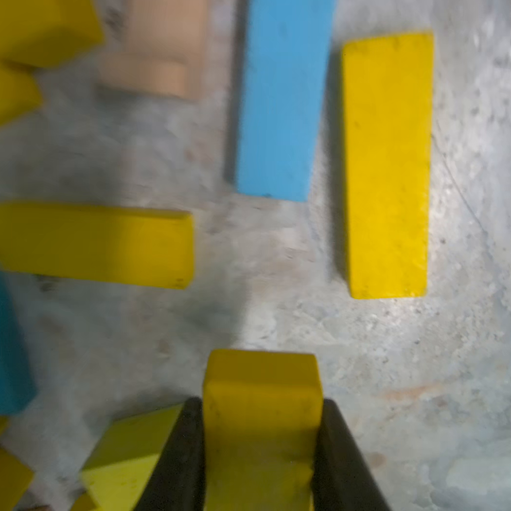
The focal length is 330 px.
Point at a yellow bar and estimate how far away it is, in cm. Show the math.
Location: (87, 242)
Edge pixels: (89, 279), (93, 206)
Size in pixels = √((93 − 89)² + (279 − 206)²) = 73 px
Real size ≈ 3.1 cm
Depth = focal length × real size ÷ size in pixels = 330 × 3.1 ÷ 73 = 14.0 cm
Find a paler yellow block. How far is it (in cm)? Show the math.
Location: (389, 64)
Edge pixels: (387, 37), (387, 297)
Size in pixels = 297 − 37 = 260 px
Real size ≈ 8.8 cm
Depth = focal length × real size ÷ size in pixels = 330 × 8.8 ÷ 260 = 11.2 cm
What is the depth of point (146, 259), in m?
0.14
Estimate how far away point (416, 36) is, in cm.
10.4
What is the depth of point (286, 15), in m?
0.11
